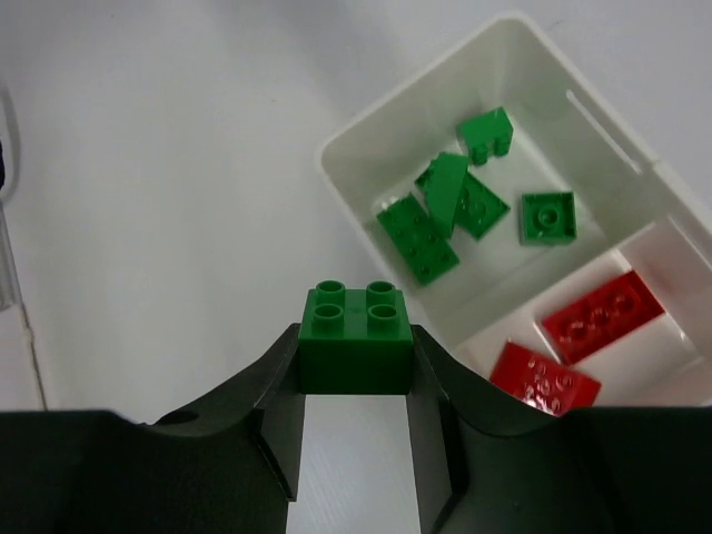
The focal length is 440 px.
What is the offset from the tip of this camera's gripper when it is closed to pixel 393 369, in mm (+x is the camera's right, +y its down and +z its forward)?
(11, 6, -27)

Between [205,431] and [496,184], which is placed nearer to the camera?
[205,431]

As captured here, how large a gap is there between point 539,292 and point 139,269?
327mm

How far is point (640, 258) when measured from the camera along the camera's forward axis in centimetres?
26.7

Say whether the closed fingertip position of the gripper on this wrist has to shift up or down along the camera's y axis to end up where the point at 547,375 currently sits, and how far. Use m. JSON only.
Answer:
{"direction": "down", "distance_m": 0.042}

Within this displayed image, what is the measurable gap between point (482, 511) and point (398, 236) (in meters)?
0.254

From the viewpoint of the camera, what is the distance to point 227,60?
1.275ft

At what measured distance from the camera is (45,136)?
0.429 metres

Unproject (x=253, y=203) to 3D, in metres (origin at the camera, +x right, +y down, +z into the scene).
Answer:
(-0.092, -0.058, 0.363)

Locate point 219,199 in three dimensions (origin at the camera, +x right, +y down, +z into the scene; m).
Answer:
(-0.123, -0.062, 0.371)

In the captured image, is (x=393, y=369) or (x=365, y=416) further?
(x=365, y=416)

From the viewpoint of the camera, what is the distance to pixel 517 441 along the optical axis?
0.044 meters

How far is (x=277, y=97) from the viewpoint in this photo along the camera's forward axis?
1.216ft

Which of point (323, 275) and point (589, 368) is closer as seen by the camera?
point (589, 368)

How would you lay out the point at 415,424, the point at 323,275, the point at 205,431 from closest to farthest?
the point at 205,431 → the point at 415,424 → the point at 323,275

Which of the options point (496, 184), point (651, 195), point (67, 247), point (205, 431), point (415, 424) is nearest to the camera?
point (205, 431)

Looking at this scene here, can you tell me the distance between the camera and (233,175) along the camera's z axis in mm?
371

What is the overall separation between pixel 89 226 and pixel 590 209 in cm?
42.0

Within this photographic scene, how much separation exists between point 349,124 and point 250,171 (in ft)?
0.478

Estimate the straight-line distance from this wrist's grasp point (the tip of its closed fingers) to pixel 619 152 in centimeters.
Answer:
17.8

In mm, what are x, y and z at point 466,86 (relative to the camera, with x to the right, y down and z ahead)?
(65, -117, 274)

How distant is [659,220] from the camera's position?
0.227m

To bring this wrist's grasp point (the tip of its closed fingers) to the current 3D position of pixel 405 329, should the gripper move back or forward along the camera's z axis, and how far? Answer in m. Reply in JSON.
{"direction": "back", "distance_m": 0.023}

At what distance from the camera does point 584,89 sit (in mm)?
223

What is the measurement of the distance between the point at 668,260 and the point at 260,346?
279mm

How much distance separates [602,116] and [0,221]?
51.9cm

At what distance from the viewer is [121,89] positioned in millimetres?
414
